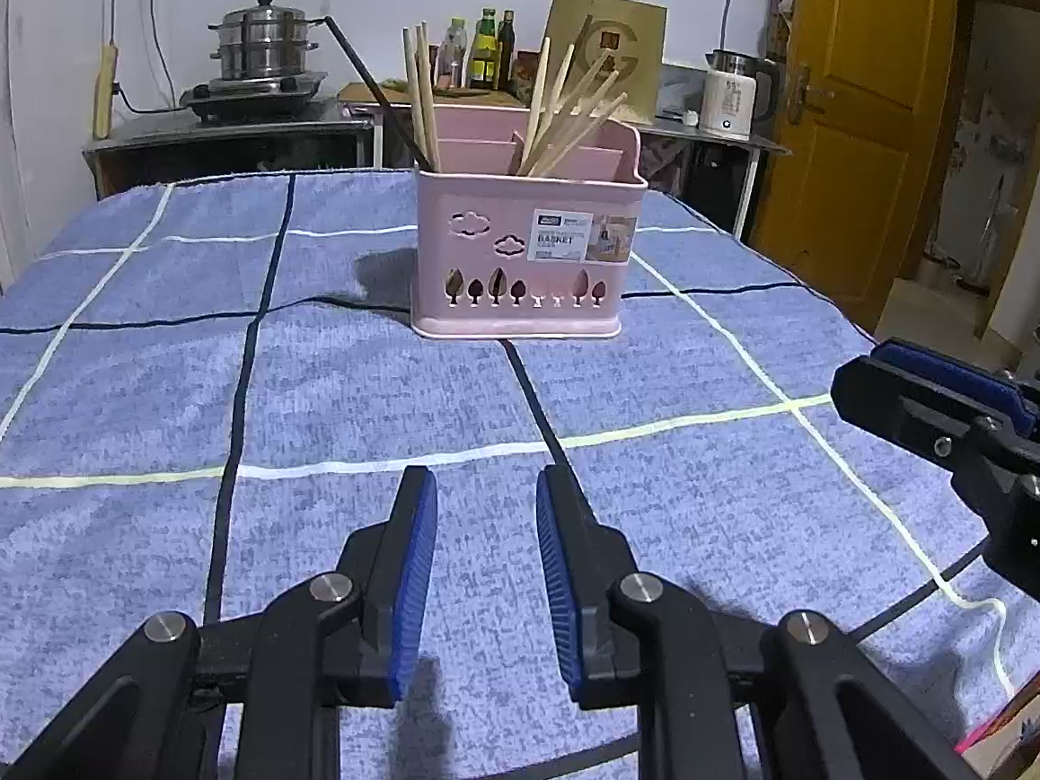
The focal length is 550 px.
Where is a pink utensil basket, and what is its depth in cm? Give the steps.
Pixel: (515, 256)
Endpoints: (417, 220), (635, 229)
Size in pixels = sqrt((635 - 417)**2 + (229 - 220)**2) = 218 px
Physical size ~ 13.9 cm
Depth = focal length * physical size / size in pixels = 550 * 13.9 / 218 = 35.1 cm
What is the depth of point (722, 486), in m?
0.260
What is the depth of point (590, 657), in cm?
6.8
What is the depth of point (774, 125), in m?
1.357
